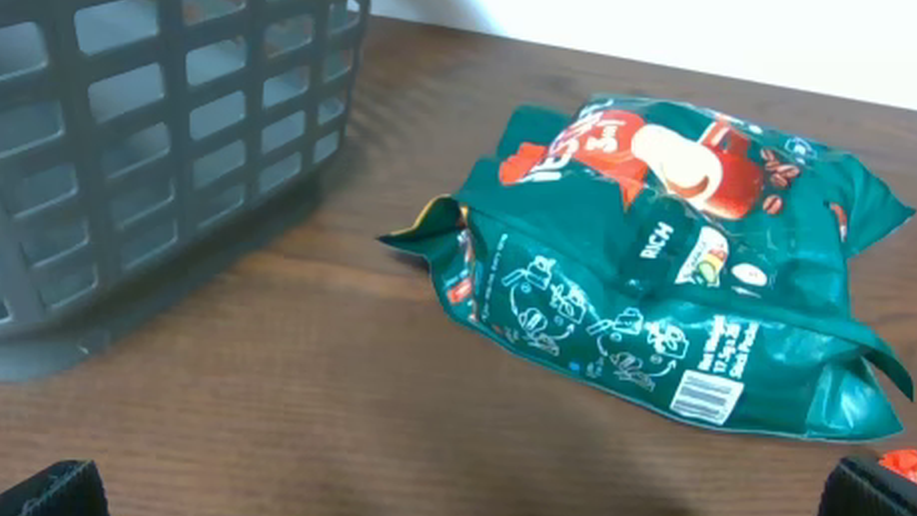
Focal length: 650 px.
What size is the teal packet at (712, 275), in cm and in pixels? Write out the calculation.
True size ≈ 22.8 cm
Endpoints: (472, 174), (892, 351)
Apparent size = sqrt((892 - 472)^2 + (351 - 174)^2) = 456 px
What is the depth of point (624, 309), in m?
0.266
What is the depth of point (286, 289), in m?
0.318
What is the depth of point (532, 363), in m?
0.310
